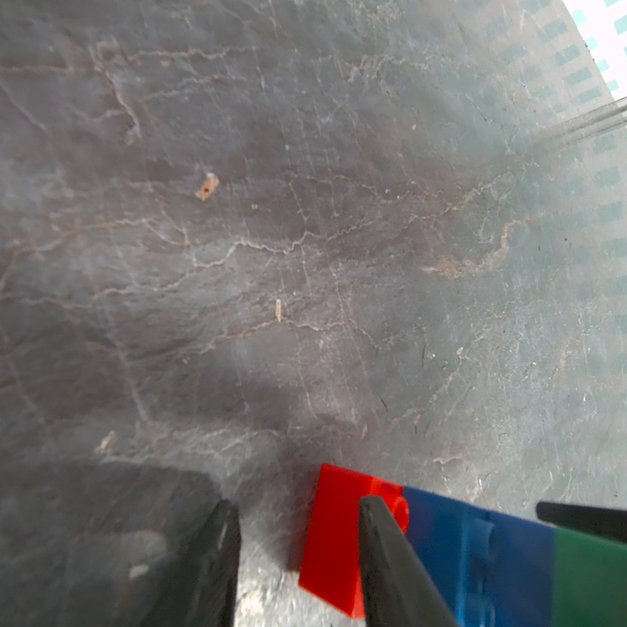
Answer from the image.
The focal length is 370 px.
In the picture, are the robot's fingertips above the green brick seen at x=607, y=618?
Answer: Yes.
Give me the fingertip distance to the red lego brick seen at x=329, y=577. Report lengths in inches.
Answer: The red lego brick seen at x=329, y=577 is 0.9 inches away.
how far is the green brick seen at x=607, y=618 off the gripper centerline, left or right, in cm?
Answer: From here, 6.5 centimeters to the right.
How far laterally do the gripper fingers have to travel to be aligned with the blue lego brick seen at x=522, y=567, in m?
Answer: 0.055 meters to the right, roughly.
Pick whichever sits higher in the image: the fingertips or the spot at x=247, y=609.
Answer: In the image, the fingertips appear higher than the spot at x=247, y=609.
